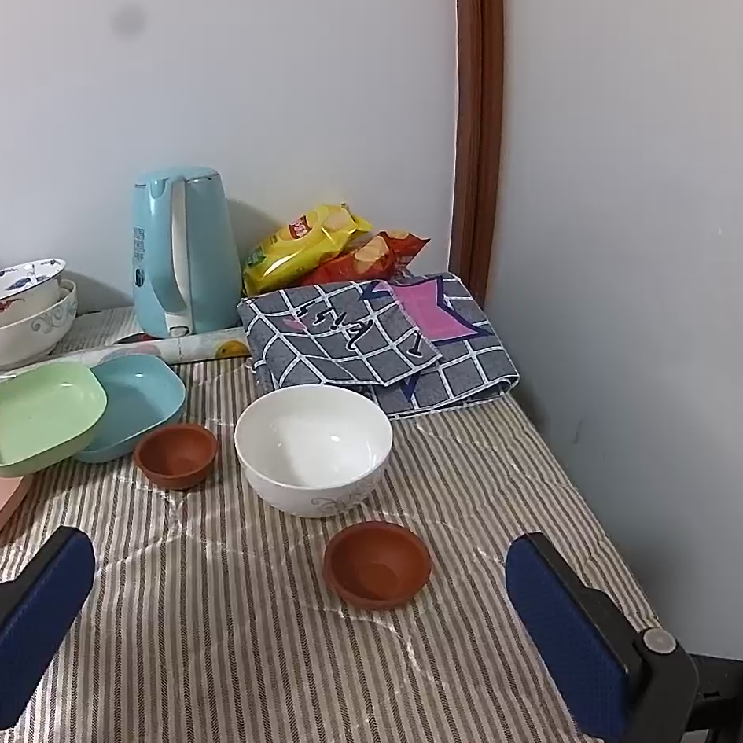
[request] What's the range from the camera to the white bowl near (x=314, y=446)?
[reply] Approx. 41.2 cm.
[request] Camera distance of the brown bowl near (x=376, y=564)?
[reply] Approx. 33.3 cm.
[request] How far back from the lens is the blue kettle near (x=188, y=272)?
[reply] Approx. 53.9 cm.
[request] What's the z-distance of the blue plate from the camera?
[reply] Approx. 50.3 cm.
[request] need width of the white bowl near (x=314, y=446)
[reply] Approx. 11.8 cm.
